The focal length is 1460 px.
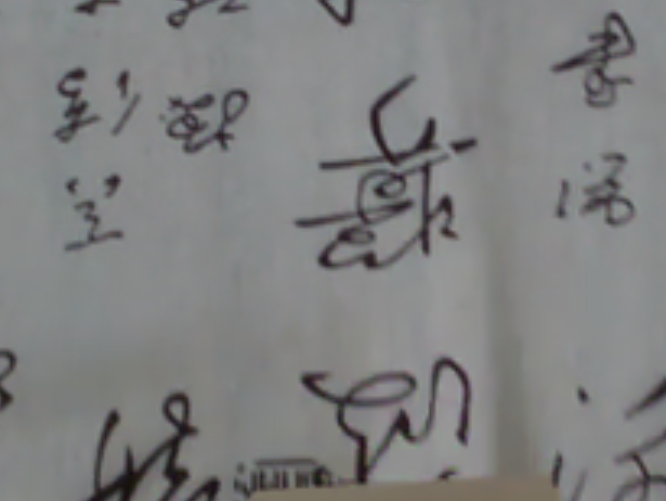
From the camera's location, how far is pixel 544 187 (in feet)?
1.105

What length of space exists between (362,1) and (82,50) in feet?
0.219

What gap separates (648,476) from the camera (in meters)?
0.335

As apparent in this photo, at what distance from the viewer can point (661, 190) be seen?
0.334 meters

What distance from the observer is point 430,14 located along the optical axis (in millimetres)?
340

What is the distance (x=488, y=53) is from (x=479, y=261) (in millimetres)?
48

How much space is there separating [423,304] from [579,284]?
36 millimetres

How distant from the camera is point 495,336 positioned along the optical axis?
339 millimetres

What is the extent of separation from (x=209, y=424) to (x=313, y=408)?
25mm

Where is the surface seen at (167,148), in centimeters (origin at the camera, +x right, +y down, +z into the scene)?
(-3.9, -2.4, 34.7)

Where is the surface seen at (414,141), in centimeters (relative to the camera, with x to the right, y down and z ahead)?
(1.9, -2.5, 34.1)

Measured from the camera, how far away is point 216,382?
34.6 centimetres

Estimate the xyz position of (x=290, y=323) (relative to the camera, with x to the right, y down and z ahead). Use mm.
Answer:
(-10, 17, 344)

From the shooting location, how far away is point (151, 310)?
0.347 meters

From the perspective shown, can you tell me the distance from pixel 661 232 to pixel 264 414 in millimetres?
102

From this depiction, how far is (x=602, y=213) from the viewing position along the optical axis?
336 millimetres

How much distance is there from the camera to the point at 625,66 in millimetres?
334

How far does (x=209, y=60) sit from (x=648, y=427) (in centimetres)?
13.3
